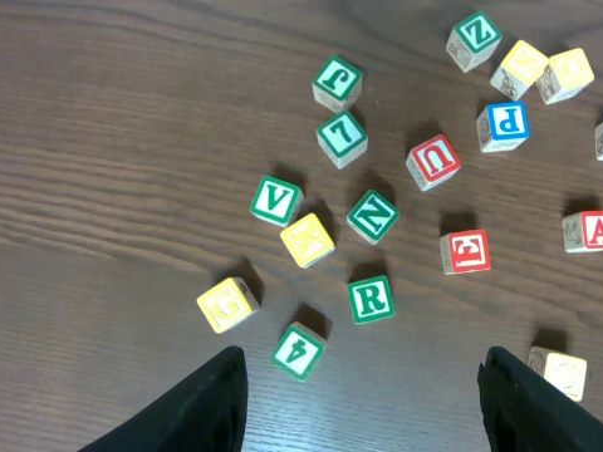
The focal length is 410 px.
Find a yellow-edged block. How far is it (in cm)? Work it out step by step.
Pixel: (305, 239)
Edge pixels: (295, 222), (319, 259)
Span in pixels = sqrt((319 - 295)**2 + (259 - 222)**2) = 44 px
Real span ~ 3.2 cm
Depth = focal length * real span / span in pixels = 410 * 3.2 / 44 = 29.8 cm
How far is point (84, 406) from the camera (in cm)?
30.9
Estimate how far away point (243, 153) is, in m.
0.340
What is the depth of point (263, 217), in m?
0.308
